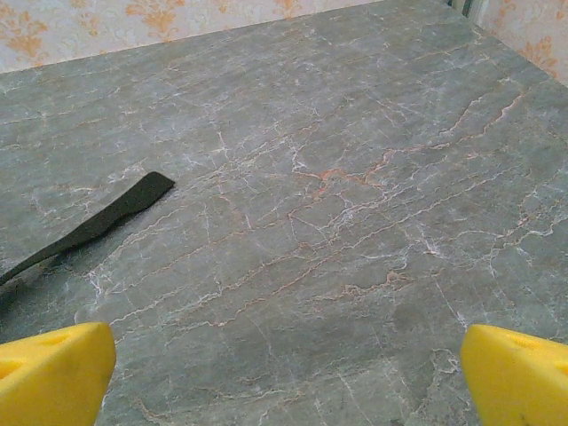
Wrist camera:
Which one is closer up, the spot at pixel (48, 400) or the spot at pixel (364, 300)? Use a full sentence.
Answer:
Comparing how far the spot at pixel (48, 400) and the spot at pixel (364, 300) are from the camera, the nearer is the spot at pixel (48, 400).
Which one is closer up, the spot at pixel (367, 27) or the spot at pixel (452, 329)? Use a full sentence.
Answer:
Comparing how far the spot at pixel (367, 27) and the spot at pixel (452, 329) are from the camera, the nearer is the spot at pixel (452, 329).
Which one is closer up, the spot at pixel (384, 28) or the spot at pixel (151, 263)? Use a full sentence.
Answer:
Comparing how far the spot at pixel (384, 28) and the spot at pixel (151, 263) are from the camera, the nearer is the spot at pixel (151, 263).
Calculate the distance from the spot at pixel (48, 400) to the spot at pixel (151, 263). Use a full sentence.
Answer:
The distance from the spot at pixel (48, 400) to the spot at pixel (151, 263) is 133mm.
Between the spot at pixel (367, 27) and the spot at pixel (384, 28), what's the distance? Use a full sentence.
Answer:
From the spot at pixel (367, 27) to the spot at pixel (384, 28) it is 18mm.
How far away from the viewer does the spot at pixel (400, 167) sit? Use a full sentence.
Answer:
The photo places the spot at pixel (400, 167) at a depth of 230mm.
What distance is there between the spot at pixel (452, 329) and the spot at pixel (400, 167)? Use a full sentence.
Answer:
The straight-line distance between the spot at pixel (452, 329) and the spot at pixel (400, 167) is 110mm.
